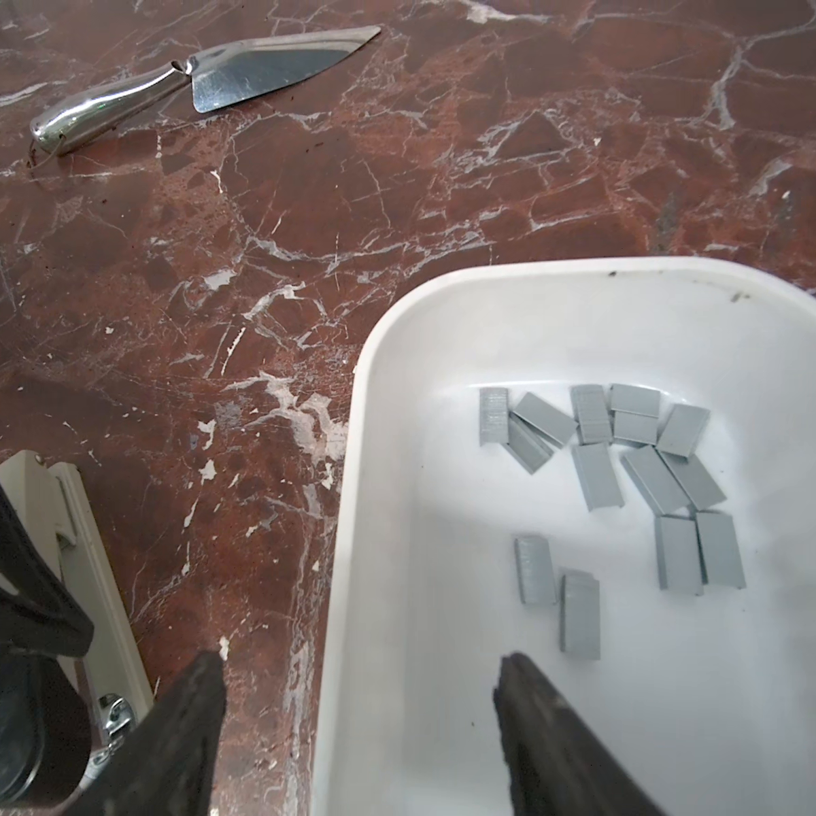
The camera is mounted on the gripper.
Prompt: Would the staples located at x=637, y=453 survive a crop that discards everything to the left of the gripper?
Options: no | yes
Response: yes

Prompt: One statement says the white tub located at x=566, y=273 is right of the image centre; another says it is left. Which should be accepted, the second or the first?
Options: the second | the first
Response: the first

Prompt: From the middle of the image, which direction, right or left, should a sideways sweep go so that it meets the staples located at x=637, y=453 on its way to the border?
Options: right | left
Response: right

